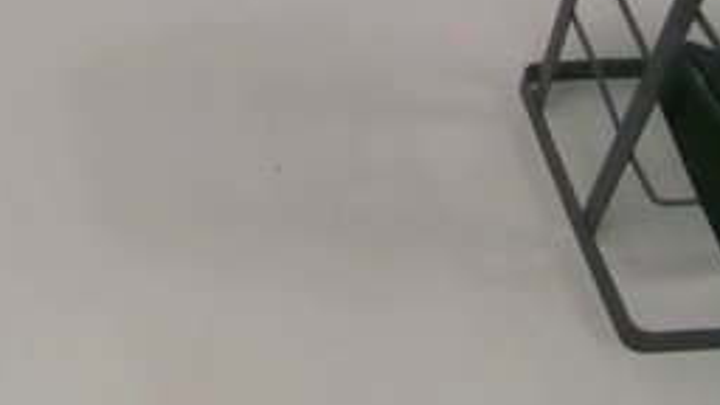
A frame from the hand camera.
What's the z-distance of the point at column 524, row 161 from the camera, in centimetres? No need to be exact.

Approx. 41 cm.

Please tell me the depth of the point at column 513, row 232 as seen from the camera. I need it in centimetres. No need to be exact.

Approx. 38 cm.

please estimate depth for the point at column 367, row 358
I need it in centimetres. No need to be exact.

Approx. 34 cm.

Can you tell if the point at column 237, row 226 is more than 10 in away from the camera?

Yes.

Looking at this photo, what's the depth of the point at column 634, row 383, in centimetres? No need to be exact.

Approx. 34 cm.

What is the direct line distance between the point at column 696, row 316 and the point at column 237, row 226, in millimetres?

Approx. 176 mm.

